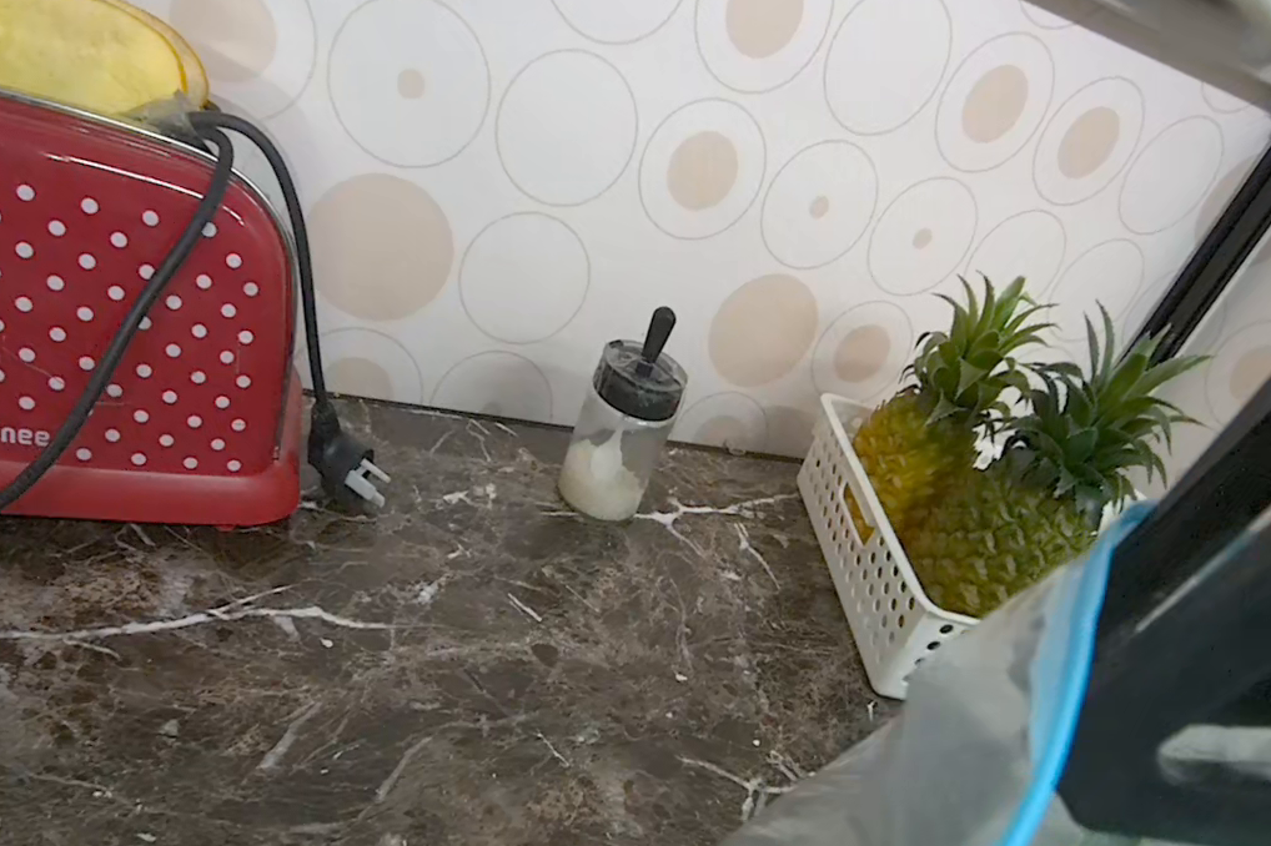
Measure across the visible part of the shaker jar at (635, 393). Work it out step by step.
Physical size ≈ 15.1 cm
Opposite edges: (591, 515), (666, 308)
Size in the image = √((666 − 591)² + (515 − 308)²) = 220 px
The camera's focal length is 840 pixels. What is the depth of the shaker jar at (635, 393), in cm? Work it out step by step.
Distance = focal length × physical size / size in the image = 840 × 15.1 / 220 = 57.7 cm
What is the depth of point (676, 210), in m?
0.665
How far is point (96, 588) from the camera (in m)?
0.422
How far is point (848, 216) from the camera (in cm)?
71.1
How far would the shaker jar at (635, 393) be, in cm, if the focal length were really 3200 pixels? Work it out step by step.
Distance = focal length × physical size / size in the image = 3200 × 15.1 / 220 = 219.6 cm
